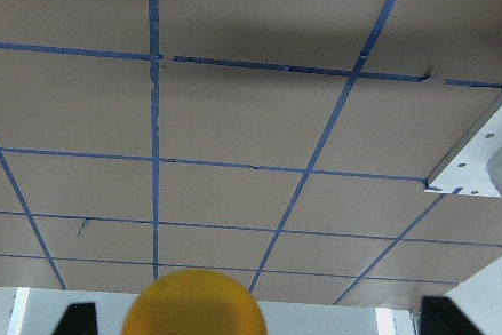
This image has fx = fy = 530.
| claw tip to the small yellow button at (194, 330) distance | 1.2 inches |
